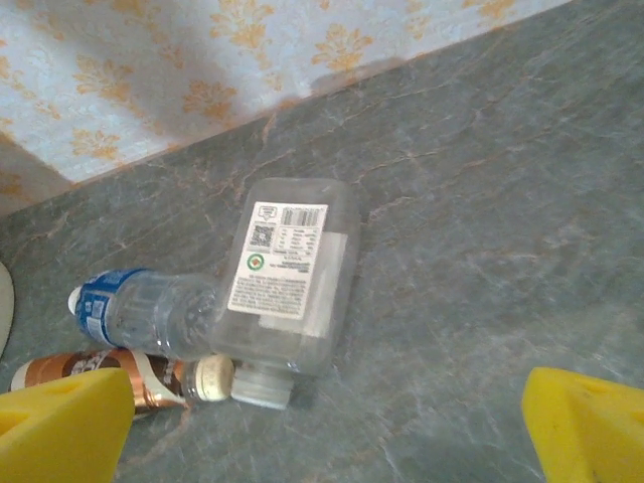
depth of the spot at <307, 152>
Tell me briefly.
In camera coordinates, the spot at <307, 152> has a depth of 37.8 centimeters.

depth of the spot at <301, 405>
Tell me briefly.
In camera coordinates, the spot at <301, 405> has a depth of 28.5 centimeters.

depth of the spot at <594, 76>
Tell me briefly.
In camera coordinates, the spot at <594, 76> has a depth of 31.6 centimeters.

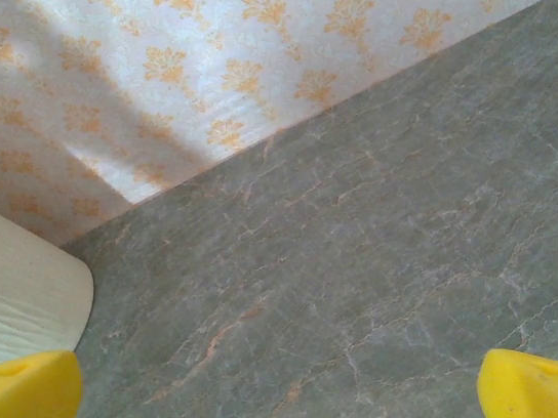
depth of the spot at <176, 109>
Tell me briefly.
In camera coordinates, the spot at <176, 109> has a depth of 53.1 centimeters.

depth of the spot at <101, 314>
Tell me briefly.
In camera coordinates, the spot at <101, 314> has a depth of 55.7 centimeters.

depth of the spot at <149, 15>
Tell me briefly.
In camera coordinates, the spot at <149, 15> has a depth of 43.7 centimeters.

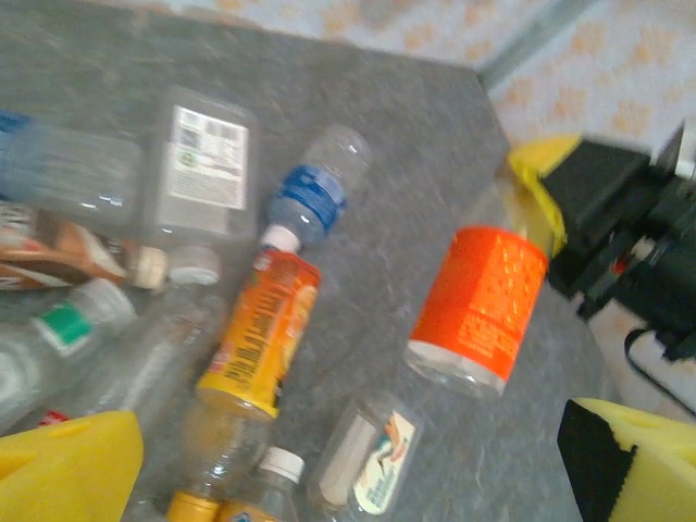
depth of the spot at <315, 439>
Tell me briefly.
In camera coordinates, the spot at <315, 439> has a depth of 37.4 centimeters.

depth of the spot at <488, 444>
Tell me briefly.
In camera coordinates, the spot at <488, 444> has a depth of 47.3 centimeters.

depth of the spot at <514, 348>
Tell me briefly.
In camera coordinates, the spot at <514, 348> has a depth of 22.6 centimeters.

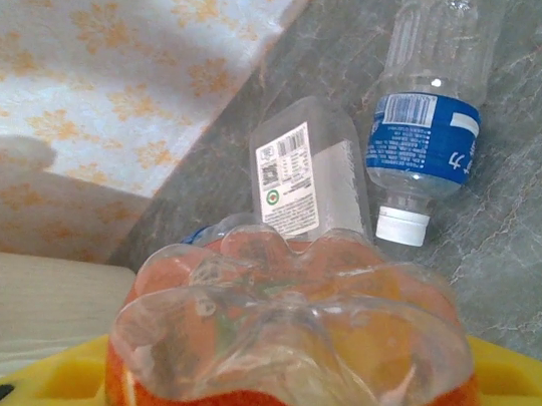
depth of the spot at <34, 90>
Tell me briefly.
In camera coordinates, the spot at <34, 90> has a depth of 41.7 centimeters.

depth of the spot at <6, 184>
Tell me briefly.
In camera coordinates, the spot at <6, 184> has a depth of 51.4 centimeters.

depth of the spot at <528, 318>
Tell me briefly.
In camera coordinates, the spot at <528, 318> has a depth of 21.5 centimeters.

